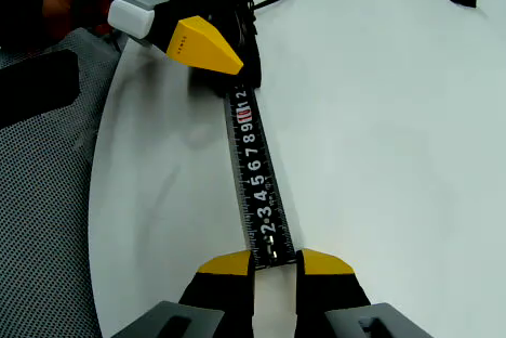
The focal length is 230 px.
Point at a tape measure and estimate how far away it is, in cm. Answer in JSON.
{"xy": [265, 223], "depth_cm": 11.3}
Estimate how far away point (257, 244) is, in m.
0.107
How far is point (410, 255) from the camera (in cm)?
11.5
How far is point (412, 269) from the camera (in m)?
0.111
